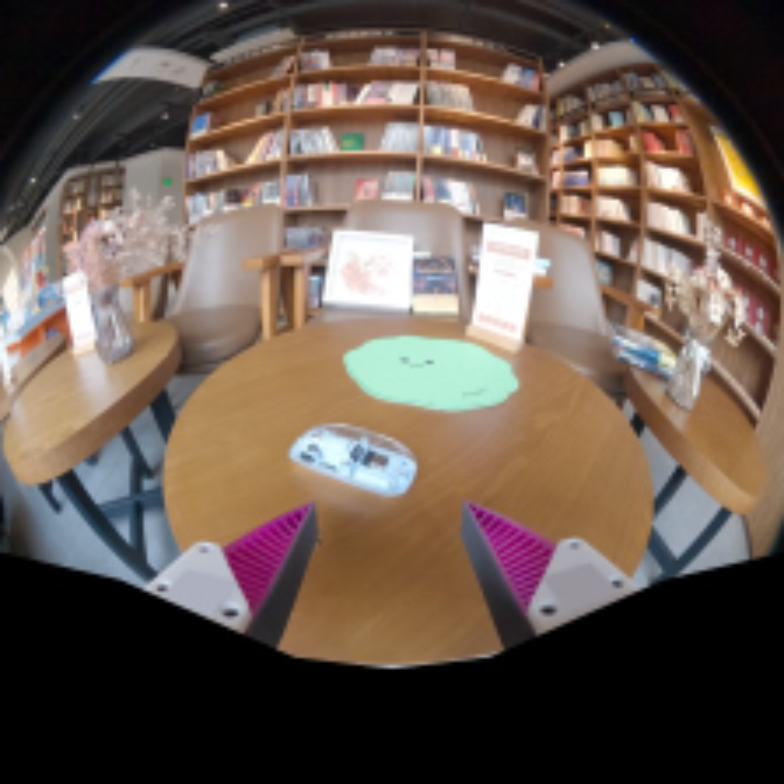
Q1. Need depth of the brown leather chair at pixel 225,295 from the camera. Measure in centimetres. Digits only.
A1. 105.7

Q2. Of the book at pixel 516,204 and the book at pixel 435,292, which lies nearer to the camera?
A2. book at pixel 435,292

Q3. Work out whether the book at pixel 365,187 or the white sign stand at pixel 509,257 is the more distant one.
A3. book

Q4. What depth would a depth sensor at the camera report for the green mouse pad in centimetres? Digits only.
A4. 42.5

